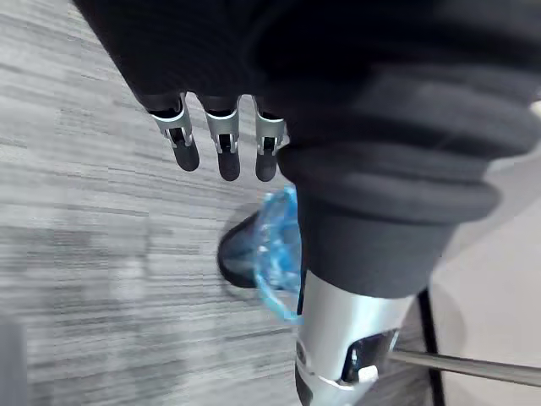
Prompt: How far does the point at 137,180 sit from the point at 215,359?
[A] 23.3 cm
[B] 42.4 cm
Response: [B] 42.4 cm

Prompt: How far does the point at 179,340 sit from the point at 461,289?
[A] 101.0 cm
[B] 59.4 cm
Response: [A] 101.0 cm

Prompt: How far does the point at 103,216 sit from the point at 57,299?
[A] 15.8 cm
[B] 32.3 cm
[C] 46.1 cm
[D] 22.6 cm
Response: [A] 15.8 cm

